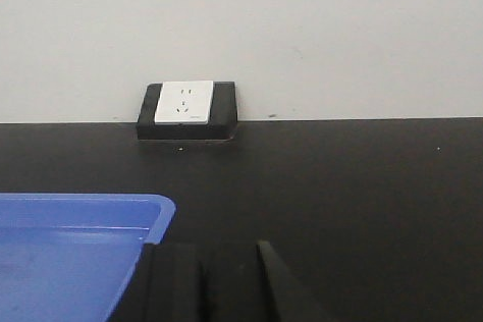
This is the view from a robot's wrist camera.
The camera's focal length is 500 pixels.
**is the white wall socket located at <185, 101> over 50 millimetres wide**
yes

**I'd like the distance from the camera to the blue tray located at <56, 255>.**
The camera is 48.4 centimetres from the blue tray located at <56, 255>.

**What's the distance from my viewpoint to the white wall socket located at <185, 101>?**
I'd say 79.3 centimetres.

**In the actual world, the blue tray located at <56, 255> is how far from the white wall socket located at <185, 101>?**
37.3 centimetres or so.

